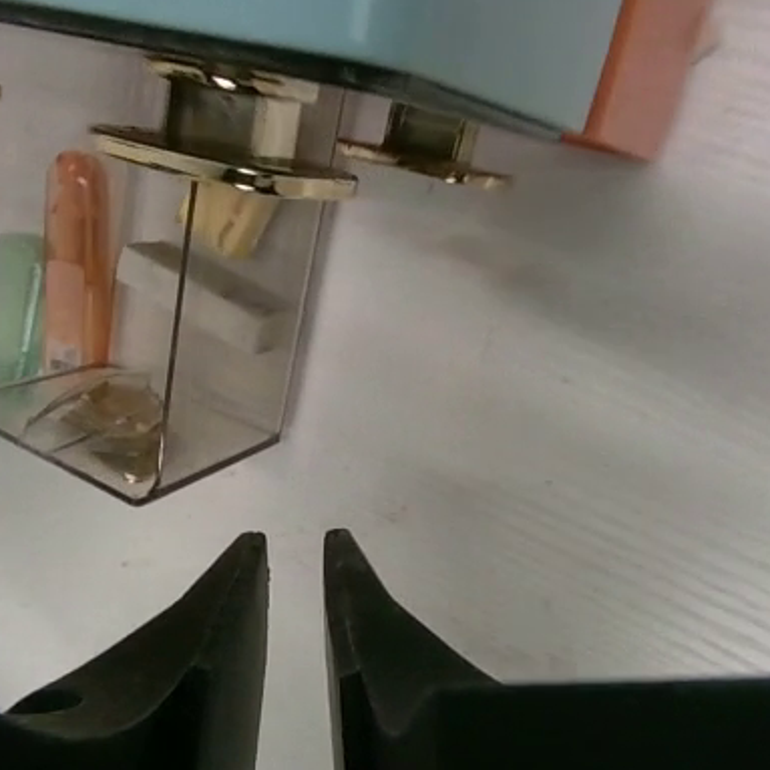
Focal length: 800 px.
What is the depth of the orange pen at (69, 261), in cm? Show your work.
Real size ≈ 2.2 cm
Endpoints: (47, 261), (107, 261)
Size in pixels = 107 - 47 = 60 px
Depth = focal length × real size / size in pixels = 800 × 2.2 / 60 = 29.3 cm
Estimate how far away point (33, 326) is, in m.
0.304
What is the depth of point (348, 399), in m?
0.247
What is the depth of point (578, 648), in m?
0.227
